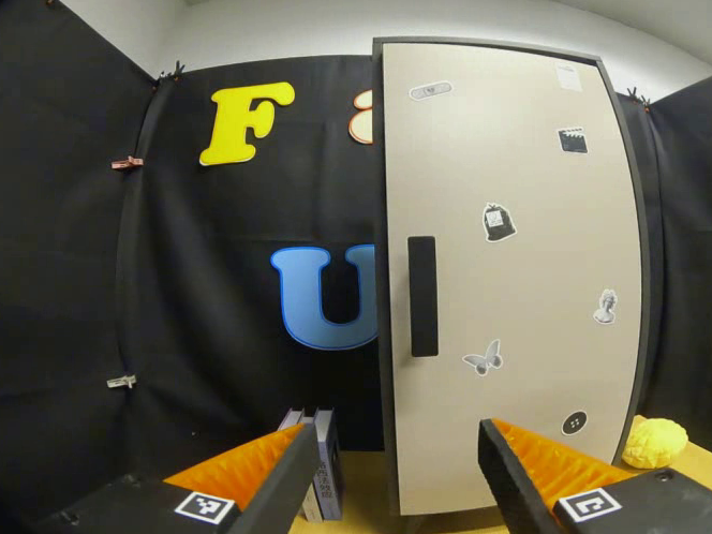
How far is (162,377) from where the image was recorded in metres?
0.865

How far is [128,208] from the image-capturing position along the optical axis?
2.802 ft

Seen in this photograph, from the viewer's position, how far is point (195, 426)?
89.2 cm

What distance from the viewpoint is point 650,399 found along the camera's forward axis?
857mm

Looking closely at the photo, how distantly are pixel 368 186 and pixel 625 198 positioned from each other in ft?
2.152

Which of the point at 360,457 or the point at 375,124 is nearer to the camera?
the point at 375,124

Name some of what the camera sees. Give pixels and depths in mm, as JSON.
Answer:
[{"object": "yellow fluffy ball", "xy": [654, 443], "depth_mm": 446}, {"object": "black handle", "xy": [421, 296], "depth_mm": 374}, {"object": "tall beige cabinet door", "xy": [510, 281], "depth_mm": 381}]

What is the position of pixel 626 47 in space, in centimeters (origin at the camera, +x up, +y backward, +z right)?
(107.9, -80.6, 110.5)

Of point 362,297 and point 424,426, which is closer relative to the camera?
point 424,426

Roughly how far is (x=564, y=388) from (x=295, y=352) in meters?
0.678

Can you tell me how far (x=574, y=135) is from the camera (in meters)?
0.369

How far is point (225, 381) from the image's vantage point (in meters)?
0.889

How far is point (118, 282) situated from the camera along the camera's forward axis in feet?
2.697

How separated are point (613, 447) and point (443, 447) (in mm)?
292

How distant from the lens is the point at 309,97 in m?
0.933

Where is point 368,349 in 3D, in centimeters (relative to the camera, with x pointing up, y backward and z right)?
(-24.1, -86.5, 2.9)

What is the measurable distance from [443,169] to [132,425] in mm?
1095

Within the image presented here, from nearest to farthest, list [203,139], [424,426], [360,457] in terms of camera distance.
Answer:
[424,426] < [360,457] < [203,139]
